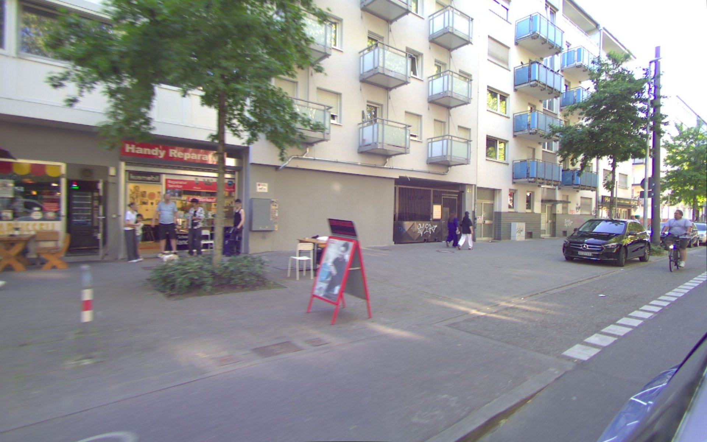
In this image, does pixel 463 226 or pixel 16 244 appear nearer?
pixel 16 244

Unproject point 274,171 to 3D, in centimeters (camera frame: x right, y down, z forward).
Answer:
(-258, -151, 1261)

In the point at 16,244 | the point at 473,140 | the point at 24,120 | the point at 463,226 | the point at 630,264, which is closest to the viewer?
the point at 16,244

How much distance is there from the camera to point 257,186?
1227 centimetres

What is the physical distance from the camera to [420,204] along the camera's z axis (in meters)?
22.5

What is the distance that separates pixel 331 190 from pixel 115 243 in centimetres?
724

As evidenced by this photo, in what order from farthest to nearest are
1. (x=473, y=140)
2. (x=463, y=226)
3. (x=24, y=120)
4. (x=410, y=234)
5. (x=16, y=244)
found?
1. (x=473, y=140)
2. (x=410, y=234)
3. (x=463, y=226)
4. (x=24, y=120)
5. (x=16, y=244)

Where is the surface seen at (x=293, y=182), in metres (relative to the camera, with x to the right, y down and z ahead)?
(-1.99, -1.17, 13.10)

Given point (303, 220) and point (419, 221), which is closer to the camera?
point (303, 220)

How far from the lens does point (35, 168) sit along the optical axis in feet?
31.3

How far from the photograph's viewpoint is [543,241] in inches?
822

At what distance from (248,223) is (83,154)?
16.0 ft

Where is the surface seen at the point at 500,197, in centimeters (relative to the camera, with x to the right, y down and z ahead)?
(905, -107, 2171)

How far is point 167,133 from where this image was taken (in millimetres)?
10490

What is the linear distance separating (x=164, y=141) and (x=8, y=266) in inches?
193

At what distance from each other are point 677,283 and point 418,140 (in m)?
10.4

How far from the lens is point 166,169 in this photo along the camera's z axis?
1134 centimetres

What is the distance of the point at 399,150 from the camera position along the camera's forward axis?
15.8 meters

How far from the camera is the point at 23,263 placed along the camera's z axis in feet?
29.9

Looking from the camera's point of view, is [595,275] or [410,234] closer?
[595,275]

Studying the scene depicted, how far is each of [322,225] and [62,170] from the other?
26.2 feet

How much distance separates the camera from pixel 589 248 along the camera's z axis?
1232 cm

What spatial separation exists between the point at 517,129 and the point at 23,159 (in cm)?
2308
